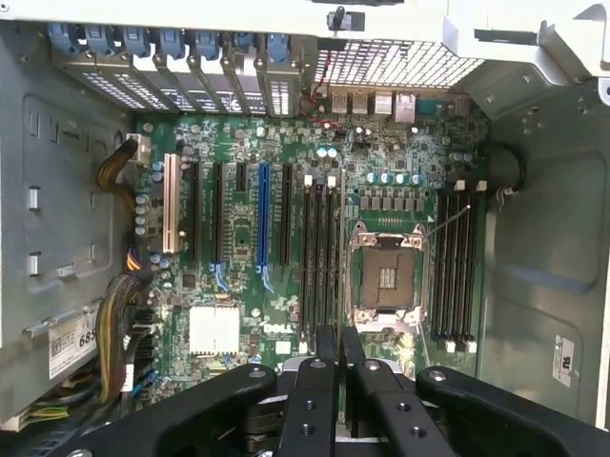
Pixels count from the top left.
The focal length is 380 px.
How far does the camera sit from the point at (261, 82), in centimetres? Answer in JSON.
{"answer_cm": 25.2}

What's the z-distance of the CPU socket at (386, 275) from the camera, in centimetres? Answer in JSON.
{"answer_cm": 35.4}

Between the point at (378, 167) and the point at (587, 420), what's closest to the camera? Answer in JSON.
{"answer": "point at (587, 420)"}

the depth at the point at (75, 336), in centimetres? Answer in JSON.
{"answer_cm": 26.8}

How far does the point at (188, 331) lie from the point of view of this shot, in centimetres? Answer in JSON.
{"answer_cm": 34.8}

